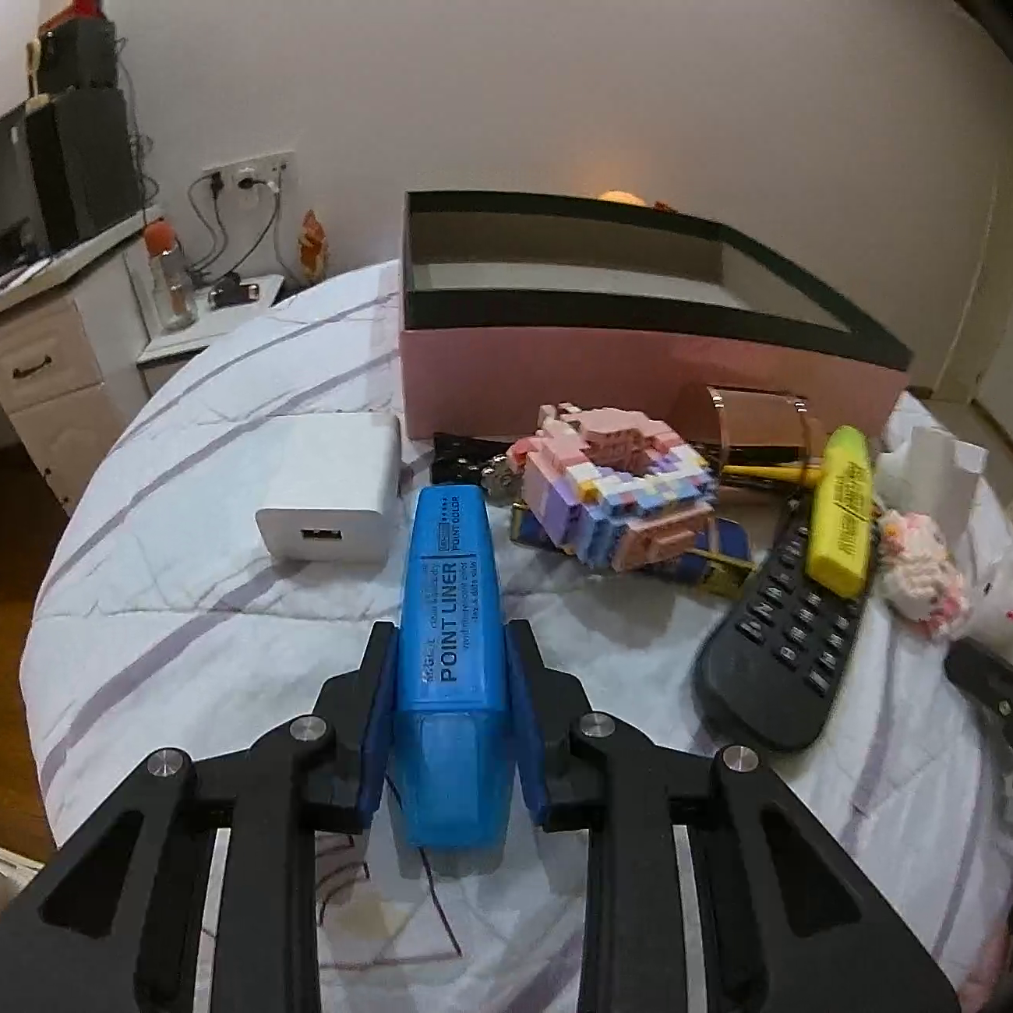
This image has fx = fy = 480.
Is the x-value of the black keypad remote larger than that of the pink brick toy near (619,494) in the image? Yes.
Suppose the arm on whichever side of the frame is closer handles the black keypad remote. Is that the right-side arm? Yes.
If the picture loses rows of pixels from its top, does the pink brick toy outlast the black keypad remote? No.
If a scanner read this picture from top to bottom, which of the pink brick toy or the black keypad remote would get scanned last? The black keypad remote.
